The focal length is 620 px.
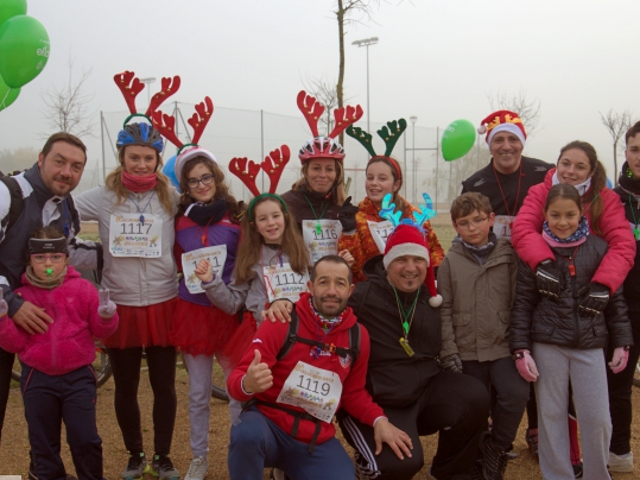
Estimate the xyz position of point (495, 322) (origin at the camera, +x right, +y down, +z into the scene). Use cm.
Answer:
(100, 47, 346)

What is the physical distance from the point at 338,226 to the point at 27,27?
4.22m

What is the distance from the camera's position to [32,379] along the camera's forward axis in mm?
3182

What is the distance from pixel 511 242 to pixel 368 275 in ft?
2.85

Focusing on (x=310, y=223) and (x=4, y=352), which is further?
(x=310, y=223)

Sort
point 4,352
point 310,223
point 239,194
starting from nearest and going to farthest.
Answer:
point 4,352 → point 310,223 → point 239,194

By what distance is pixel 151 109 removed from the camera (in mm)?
4091

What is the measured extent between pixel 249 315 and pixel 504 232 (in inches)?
69.3

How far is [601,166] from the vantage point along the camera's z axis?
3.56 metres

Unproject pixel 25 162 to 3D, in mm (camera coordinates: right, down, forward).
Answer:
(-15807, -4169, 33730)

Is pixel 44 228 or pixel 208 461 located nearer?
pixel 44 228

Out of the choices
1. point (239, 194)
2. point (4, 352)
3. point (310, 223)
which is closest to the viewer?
point (4, 352)

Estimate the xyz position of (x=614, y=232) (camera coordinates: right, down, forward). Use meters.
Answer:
(1.65, -0.04, 3.40)

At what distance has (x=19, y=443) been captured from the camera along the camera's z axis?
4.27m

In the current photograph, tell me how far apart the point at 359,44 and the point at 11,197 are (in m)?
20.6

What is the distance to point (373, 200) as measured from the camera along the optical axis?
389cm

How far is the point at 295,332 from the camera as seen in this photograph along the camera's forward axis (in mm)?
3106

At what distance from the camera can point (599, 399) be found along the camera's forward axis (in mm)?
3283

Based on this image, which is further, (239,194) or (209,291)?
(239,194)

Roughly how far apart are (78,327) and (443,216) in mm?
26720

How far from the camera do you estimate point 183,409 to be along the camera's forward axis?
16.3 ft

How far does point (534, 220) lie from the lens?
3558 mm

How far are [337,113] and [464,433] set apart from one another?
7.71ft
